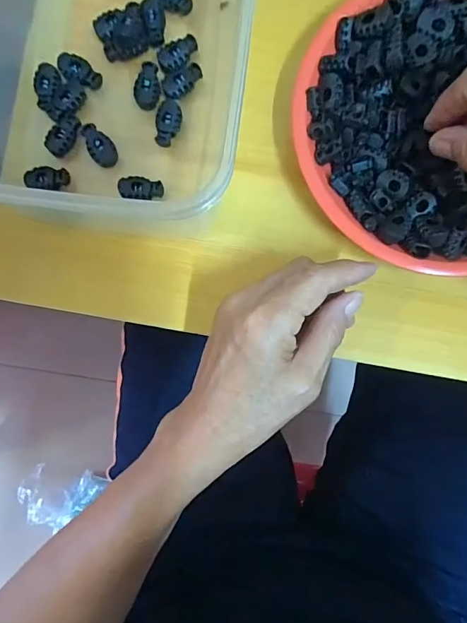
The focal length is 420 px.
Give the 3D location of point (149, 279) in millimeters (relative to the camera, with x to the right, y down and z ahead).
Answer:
(-59, -22, 306)

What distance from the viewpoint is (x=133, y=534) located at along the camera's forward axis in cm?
23.5

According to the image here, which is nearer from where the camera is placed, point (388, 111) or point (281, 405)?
point (281, 405)

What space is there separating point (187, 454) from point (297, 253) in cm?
15.3

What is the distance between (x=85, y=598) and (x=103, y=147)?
0.925ft

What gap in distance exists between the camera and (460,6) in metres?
0.269

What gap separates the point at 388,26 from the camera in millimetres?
266

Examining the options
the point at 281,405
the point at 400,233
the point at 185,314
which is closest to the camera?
the point at 281,405

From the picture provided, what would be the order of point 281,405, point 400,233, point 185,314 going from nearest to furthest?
point 281,405
point 400,233
point 185,314

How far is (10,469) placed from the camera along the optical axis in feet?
2.737

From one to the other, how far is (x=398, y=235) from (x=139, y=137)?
18.6cm

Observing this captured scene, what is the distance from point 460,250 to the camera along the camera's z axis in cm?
26.1

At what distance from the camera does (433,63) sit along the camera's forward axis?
10.34 inches

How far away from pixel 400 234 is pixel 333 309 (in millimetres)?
72

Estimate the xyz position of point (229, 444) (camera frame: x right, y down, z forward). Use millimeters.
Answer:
(-2, 76, 235)

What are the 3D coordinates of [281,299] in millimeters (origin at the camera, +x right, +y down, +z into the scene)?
(25, -6, 219)

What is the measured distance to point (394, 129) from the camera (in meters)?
0.271

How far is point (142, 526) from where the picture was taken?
23.6 cm

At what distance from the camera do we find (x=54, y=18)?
31.7 centimetres

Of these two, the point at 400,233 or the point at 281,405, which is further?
the point at 400,233

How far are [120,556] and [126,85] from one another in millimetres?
305

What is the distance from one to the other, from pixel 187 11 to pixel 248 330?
237 millimetres
